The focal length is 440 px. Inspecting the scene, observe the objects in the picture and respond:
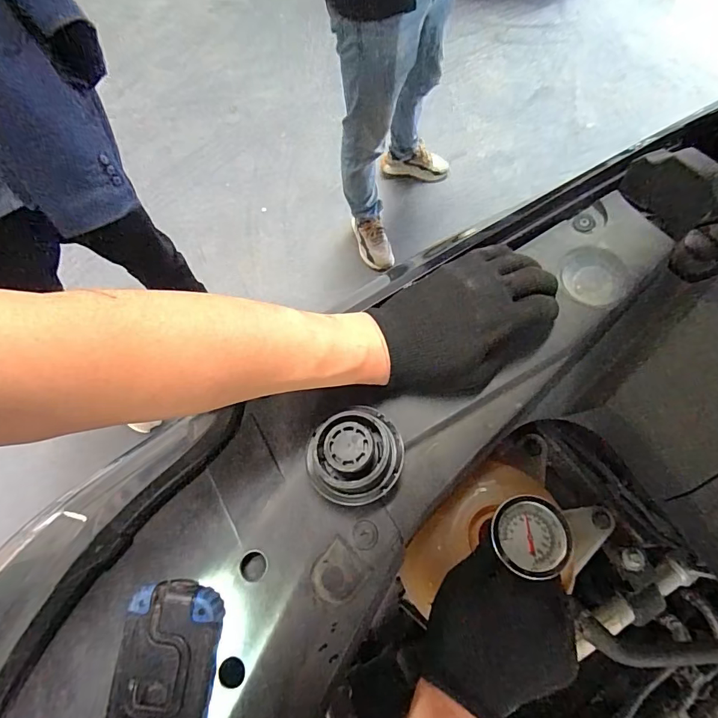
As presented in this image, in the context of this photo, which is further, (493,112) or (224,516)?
(493,112)

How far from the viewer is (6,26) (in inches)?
20.30

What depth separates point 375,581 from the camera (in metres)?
0.318

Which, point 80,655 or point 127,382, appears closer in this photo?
point 127,382

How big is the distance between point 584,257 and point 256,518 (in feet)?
1.187

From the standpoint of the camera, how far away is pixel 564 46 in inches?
84.16

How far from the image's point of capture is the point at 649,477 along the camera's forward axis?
346 mm

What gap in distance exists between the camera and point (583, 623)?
13.69 inches

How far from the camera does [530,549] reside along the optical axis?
296 millimetres

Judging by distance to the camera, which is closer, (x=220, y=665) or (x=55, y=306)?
(x=55, y=306)

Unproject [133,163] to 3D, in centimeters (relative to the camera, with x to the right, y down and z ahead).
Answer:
(-91.8, -79.8, 181.2)

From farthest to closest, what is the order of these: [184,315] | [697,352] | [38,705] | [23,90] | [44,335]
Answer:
[23,90] → [697,352] → [38,705] → [184,315] → [44,335]

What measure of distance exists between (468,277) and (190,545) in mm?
292

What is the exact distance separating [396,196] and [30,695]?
1823mm

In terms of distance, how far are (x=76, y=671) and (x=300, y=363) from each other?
270mm

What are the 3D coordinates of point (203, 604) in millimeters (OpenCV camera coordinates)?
(-105, 165, 300)

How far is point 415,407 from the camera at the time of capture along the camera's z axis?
1.189ft

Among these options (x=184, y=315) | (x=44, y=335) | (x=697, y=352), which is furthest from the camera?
(x=697, y=352)

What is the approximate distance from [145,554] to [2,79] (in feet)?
1.950

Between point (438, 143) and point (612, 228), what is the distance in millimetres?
1663

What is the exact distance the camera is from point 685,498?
12.90 inches

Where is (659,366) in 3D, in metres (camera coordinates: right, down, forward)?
(0.241, 0.006, 0.356)

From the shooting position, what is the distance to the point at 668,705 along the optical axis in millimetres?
396
